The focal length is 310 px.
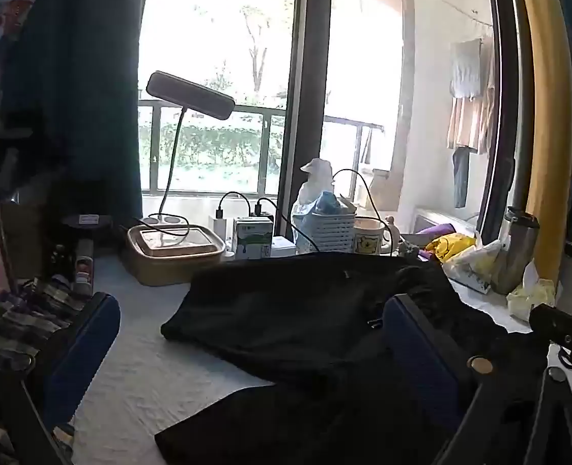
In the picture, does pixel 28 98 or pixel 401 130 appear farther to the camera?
pixel 401 130

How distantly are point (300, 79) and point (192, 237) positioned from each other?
0.435m

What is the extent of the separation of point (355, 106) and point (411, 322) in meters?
2.363

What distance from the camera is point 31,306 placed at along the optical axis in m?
0.284

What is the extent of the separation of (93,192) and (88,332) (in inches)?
19.37

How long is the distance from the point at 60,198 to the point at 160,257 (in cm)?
21.6

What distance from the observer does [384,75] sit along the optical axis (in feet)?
6.938

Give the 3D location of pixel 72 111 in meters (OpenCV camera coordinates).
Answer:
(-0.363, -0.205, 0.417)

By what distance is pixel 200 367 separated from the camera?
0.320 metres

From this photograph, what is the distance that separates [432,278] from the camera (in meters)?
0.539

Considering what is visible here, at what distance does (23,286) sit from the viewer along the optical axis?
31.4 centimetres

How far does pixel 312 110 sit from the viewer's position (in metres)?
0.677

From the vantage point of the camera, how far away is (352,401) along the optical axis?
290 mm

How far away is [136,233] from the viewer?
1.615 ft

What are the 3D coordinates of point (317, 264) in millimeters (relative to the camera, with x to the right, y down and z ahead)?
(57, 57, 565)

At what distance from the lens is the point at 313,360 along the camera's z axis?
34.9cm

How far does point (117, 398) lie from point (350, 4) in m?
2.515

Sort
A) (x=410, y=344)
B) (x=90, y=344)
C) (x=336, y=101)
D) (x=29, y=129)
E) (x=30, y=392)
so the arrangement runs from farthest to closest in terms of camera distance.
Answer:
(x=336, y=101), (x=29, y=129), (x=410, y=344), (x=90, y=344), (x=30, y=392)

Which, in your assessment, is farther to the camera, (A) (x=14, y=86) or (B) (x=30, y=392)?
(A) (x=14, y=86)

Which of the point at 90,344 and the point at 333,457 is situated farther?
the point at 333,457

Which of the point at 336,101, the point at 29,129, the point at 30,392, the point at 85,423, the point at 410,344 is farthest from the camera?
the point at 336,101

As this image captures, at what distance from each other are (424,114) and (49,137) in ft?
7.981

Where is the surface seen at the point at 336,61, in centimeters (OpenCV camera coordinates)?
(40.1, -123.5, 204.2)
